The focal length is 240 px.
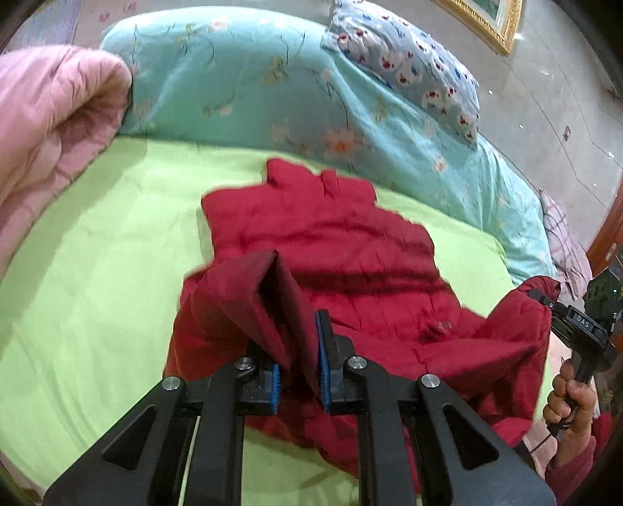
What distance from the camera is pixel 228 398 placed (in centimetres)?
6.1

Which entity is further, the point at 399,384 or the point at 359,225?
the point at 359,225

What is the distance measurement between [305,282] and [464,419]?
0.883 ft

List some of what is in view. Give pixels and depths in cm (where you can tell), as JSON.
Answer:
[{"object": "turquoise floral duvet", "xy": [241, 90], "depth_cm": 41.1}, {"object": "dark red quilted jacket", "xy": [351, 249], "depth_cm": 34.3}, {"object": "rolled pink quilt", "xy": [46, 125]}, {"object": "lime green sheet", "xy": [97, 273], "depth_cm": 24.4}, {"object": "patterned pillow", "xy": [413, 74], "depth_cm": 42.5}]

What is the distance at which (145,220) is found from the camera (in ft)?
1.10

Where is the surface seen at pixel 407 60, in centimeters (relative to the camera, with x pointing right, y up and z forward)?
(25.6, 46.8, 39.4)

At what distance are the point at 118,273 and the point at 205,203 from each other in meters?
0.17

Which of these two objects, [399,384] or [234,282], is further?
[234,282]

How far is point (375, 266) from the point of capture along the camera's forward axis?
348mm

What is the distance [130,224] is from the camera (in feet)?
1.05

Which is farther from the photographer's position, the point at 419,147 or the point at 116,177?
the point at 419,147

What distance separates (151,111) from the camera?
0.40 meters

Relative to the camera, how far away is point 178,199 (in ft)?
1.28

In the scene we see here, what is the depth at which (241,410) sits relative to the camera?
6.3 cm

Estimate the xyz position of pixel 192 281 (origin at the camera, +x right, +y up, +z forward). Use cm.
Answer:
(-13.0, -3.2, 26.7)

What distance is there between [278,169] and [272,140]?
100 millimetres

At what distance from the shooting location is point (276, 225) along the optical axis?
0.32m

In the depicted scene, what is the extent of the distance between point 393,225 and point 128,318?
0.44 metres
